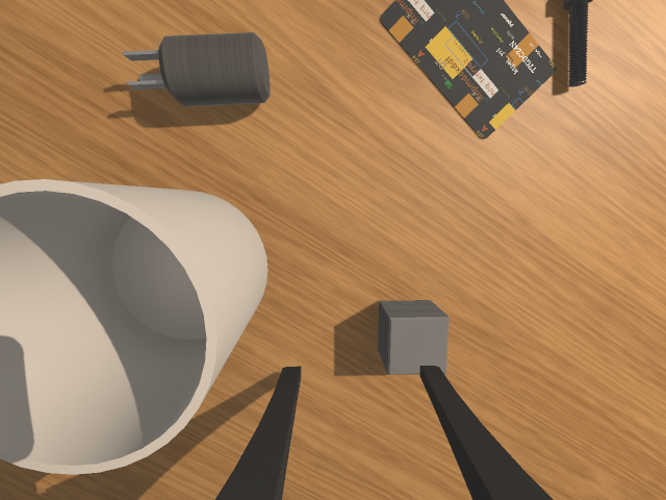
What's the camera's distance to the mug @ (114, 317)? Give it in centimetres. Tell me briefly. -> The camera is separated from the mug @ (114, 317) by 17.4cm.
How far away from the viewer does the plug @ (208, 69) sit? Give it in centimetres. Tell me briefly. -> Relative to the camera, the plug @ (208, 69) sits at a depth of 14.5cm.
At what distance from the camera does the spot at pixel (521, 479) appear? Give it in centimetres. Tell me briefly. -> Along the camera's viewing axis, the spot at pixel (521, 479) is 7.4cm out.
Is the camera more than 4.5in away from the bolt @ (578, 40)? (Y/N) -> Y
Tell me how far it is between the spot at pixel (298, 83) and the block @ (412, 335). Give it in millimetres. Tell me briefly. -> The distance from the spot at pixel (298, 83) to the block @ (412, 335) is 144mm.
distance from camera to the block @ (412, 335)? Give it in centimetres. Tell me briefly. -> The block @ (412, 335) appears at a camera distance of 16.7cm.
